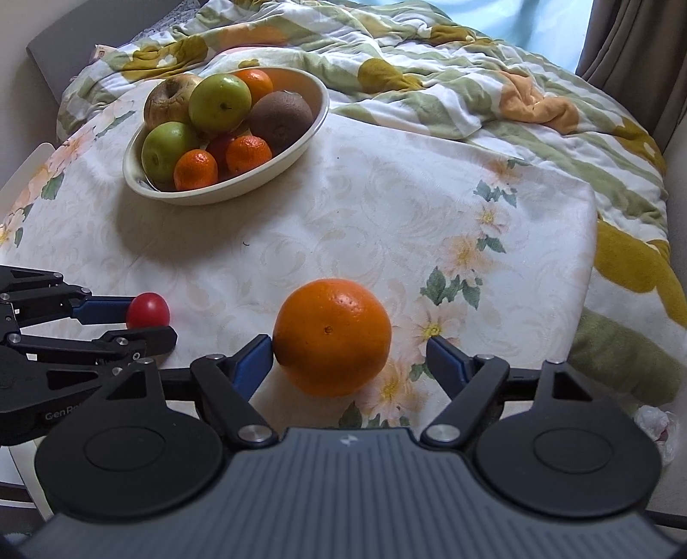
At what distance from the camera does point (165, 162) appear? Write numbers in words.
Twenty-one centimetres.

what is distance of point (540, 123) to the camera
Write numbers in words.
Fifty-six centimetres.

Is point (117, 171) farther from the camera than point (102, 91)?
Nope.

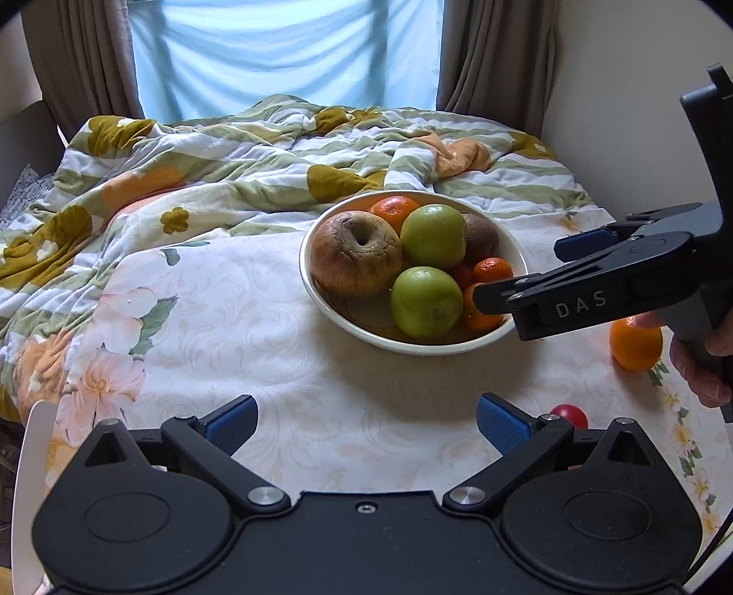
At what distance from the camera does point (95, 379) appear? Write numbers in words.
Twenty-two centimetres.

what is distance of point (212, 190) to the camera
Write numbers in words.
Sixty-three centimetres.

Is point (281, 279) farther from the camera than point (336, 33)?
Nope.

